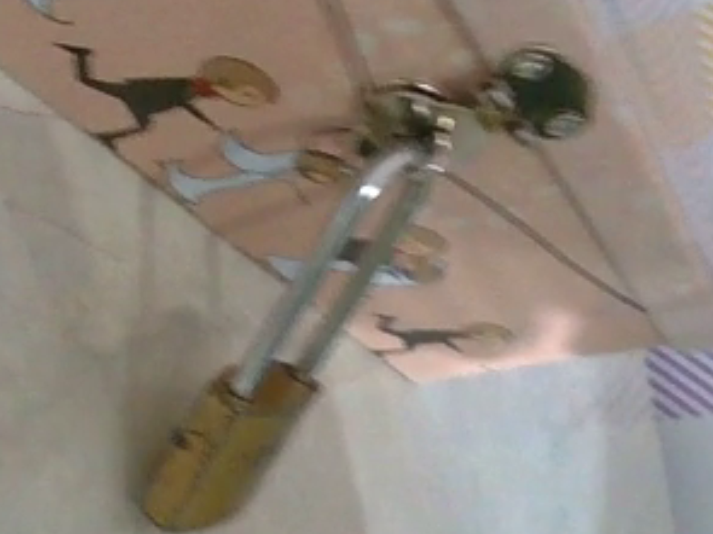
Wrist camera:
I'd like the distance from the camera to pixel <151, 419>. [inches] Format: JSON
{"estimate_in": 6.4}
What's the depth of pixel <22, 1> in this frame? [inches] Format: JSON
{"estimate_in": 5.2}
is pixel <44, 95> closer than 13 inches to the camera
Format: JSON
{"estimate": true}
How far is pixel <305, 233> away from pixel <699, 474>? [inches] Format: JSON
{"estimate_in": 19.1}
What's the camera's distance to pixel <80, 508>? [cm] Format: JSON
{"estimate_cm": 14.6}
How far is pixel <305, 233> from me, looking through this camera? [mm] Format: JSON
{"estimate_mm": 188}
